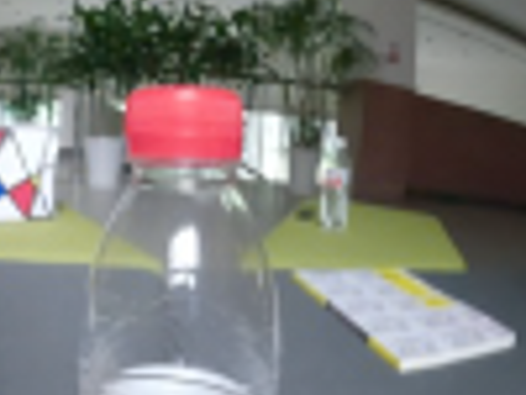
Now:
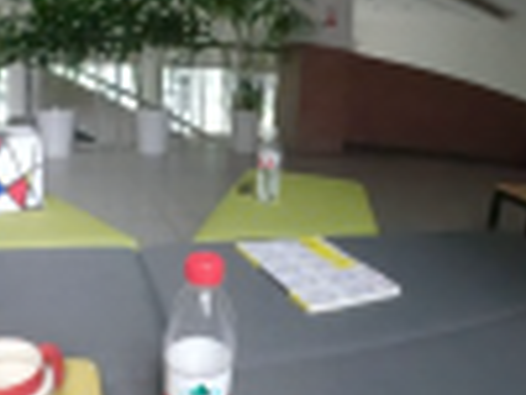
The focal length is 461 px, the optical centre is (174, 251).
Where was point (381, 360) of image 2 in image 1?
out of view
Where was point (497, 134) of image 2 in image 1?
out of view
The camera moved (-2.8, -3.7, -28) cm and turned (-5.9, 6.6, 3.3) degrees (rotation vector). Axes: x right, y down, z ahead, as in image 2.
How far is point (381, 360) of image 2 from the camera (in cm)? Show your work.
Match in image 1: out of view, so can't triangulate
Depth by eye ≈ 64.6 cm
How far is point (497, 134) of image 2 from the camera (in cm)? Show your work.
Match in image 1: out of view, so can't triangulate
Depth by eye ≈ 561.1 cm
